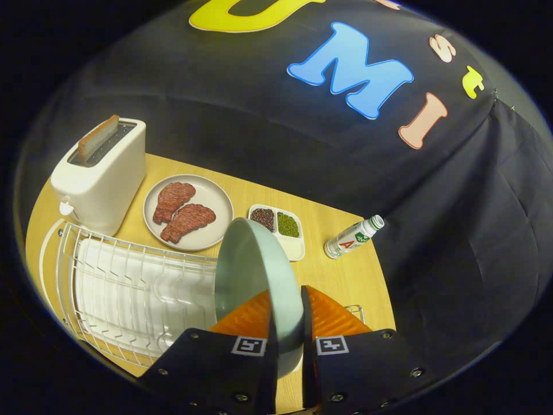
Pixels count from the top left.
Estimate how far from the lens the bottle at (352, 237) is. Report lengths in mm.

439 millimeters

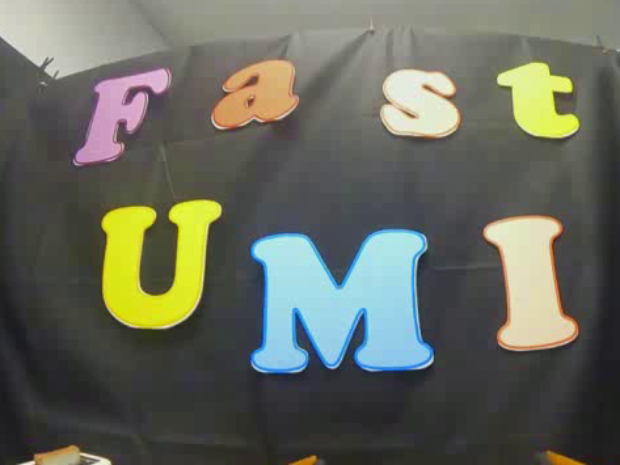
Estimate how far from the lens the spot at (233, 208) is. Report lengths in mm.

879 millimeters

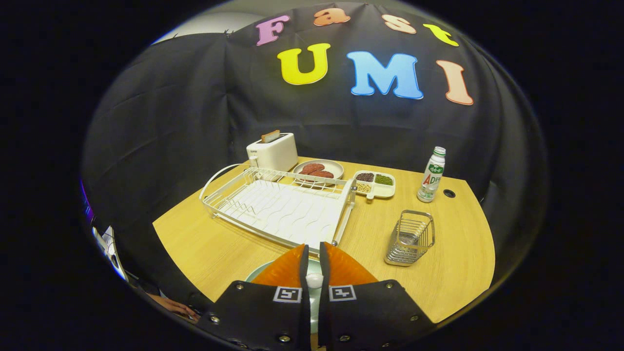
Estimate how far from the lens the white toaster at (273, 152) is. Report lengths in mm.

560 millimeters

